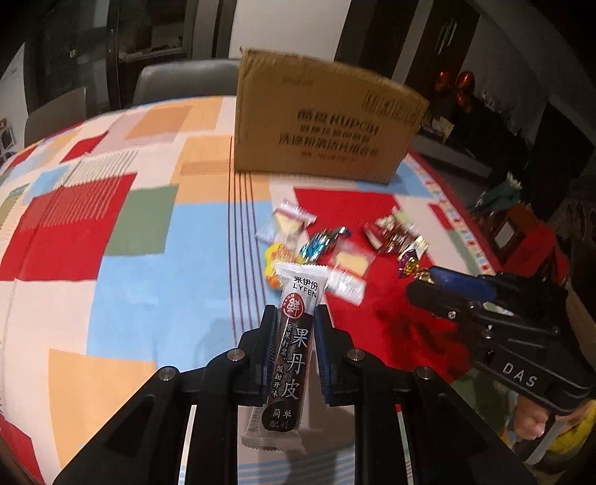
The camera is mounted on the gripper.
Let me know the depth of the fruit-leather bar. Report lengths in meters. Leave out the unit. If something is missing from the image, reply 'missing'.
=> 0.104
